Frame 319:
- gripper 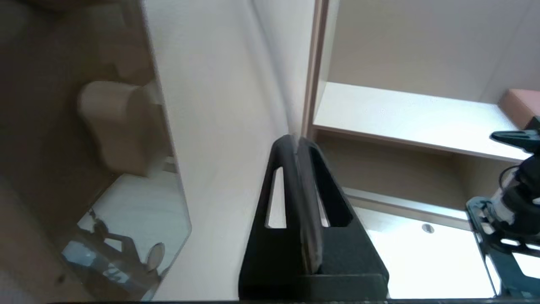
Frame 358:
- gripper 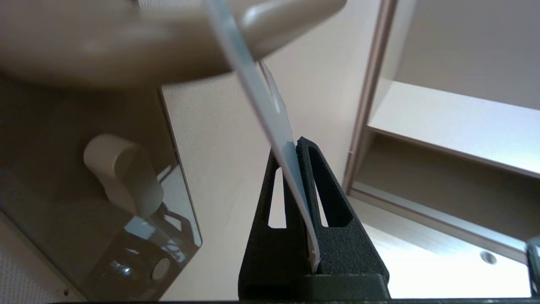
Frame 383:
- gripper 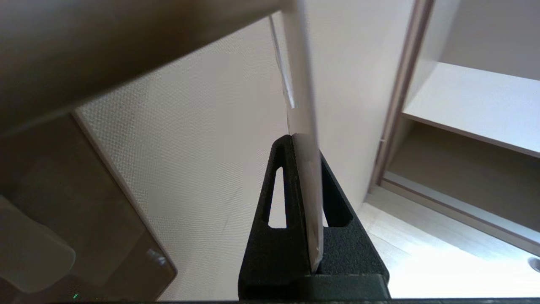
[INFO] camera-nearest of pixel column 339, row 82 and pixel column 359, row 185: pixel column 339, row 82
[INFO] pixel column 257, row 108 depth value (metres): 0.33
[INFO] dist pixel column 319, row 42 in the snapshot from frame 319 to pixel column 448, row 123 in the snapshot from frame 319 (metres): 0.73
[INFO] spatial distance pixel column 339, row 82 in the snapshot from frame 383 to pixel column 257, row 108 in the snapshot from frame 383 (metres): 0.27
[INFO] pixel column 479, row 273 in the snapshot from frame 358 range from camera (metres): 1.04
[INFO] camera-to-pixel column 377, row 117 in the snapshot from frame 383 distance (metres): 0.89
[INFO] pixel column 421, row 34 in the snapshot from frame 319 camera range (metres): 1.25
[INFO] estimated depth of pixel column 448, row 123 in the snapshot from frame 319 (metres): 1.21
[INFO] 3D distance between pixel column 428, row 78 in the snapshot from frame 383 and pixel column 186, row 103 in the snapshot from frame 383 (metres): 1.24
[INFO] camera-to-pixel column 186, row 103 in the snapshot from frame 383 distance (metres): 0.24
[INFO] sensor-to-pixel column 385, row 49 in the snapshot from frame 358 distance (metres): 0.93
